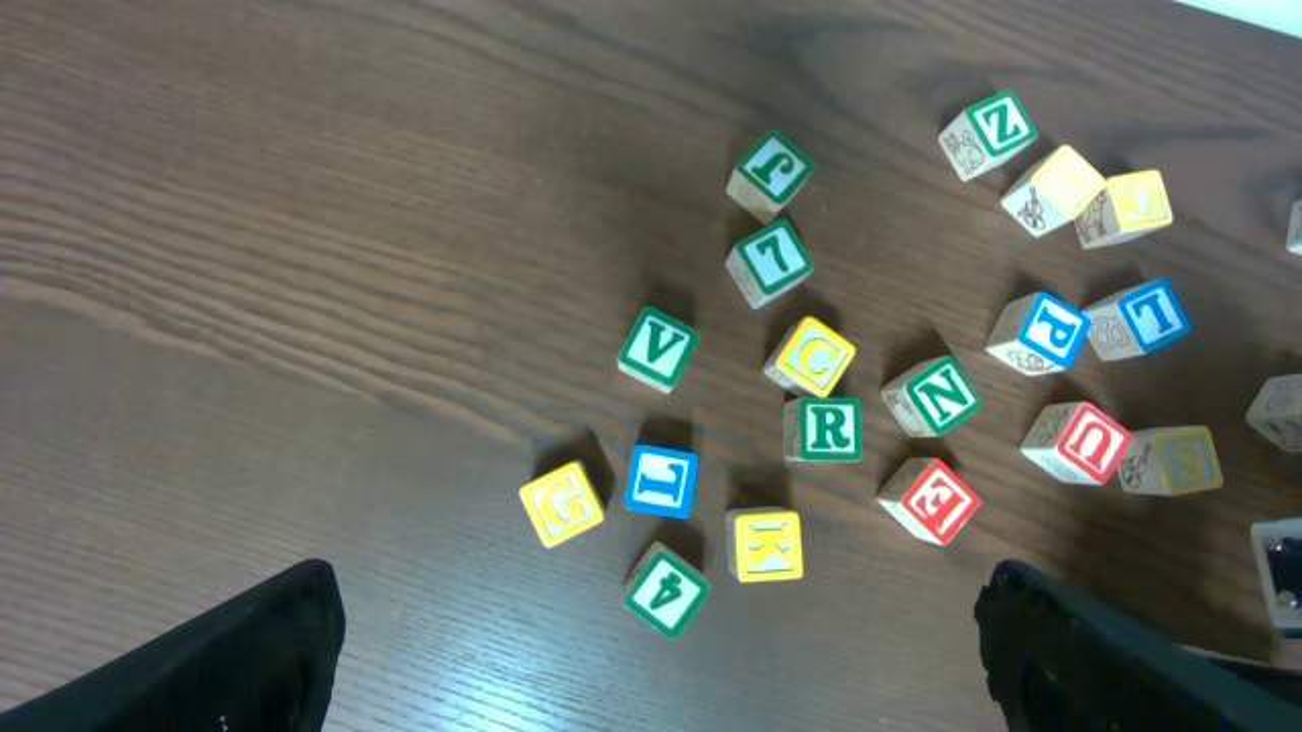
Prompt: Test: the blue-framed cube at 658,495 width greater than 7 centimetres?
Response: no

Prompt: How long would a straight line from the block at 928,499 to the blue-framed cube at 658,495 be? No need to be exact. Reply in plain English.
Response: ~13 centimetres

